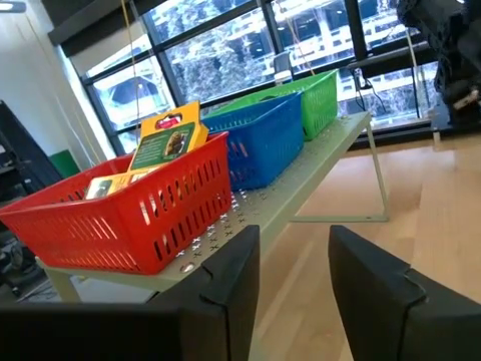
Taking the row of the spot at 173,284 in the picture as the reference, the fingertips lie above it.
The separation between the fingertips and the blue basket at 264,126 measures 16.4 cm.
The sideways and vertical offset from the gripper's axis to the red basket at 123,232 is 8.7 cm to the left and 3.0 cm down.
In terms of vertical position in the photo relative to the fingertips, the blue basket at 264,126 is further up.
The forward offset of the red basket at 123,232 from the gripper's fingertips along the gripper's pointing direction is 6.0 cm.
